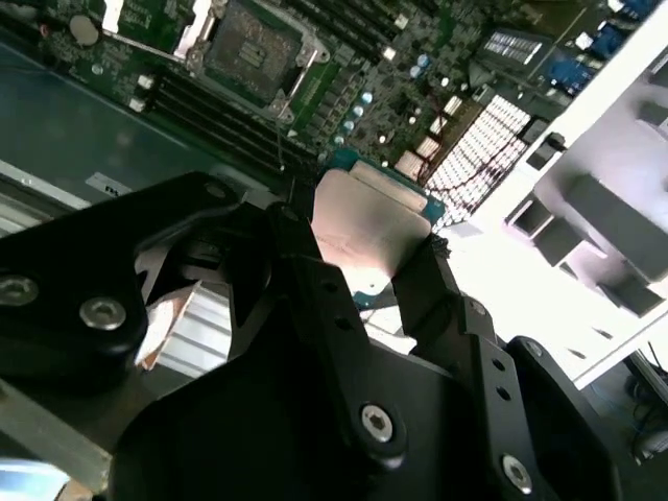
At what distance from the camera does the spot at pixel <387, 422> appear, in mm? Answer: Roughly 64 mm.
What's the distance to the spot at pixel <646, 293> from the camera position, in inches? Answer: Roughly 16.5 in.
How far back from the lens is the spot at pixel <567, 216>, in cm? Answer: Roughly 40.0 cm.
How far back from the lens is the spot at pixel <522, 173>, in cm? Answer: Roughly 20.6 cm.
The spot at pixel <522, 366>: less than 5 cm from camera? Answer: No.
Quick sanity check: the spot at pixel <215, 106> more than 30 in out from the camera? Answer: No.
